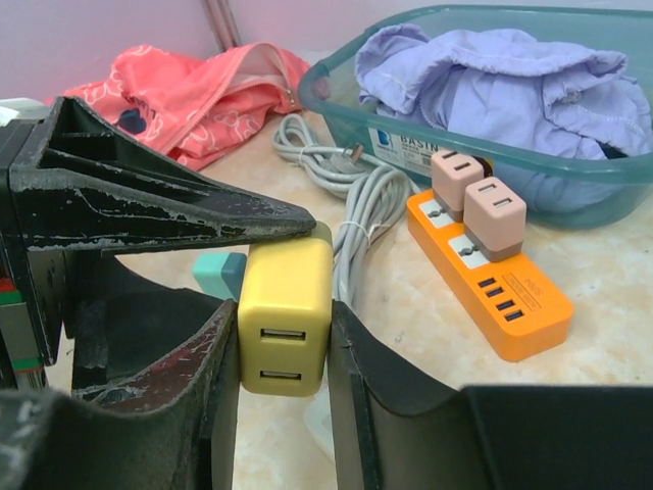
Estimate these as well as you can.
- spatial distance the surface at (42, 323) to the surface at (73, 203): 38 mm
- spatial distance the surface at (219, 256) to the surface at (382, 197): 155 mm
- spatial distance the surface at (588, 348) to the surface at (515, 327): 57 mm
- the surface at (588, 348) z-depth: 297 mm
